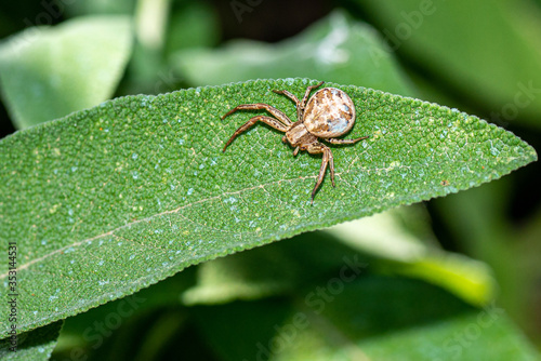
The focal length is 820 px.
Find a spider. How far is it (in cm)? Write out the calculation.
Position in the image: (308, 123)
Opposite edges: (222, 117), (367, 136)
Span in pixels = √((367 - 222)² + (136 - 117)²) = 146 px
Actual span ≈ 1.5 cm
Depth = focal length × actual span / span in pixels = 820 × 1.5 / 146 = 8.4 cm
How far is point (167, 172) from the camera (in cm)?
7.7
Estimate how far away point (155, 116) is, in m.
0.077
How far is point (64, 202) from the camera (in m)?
0.079
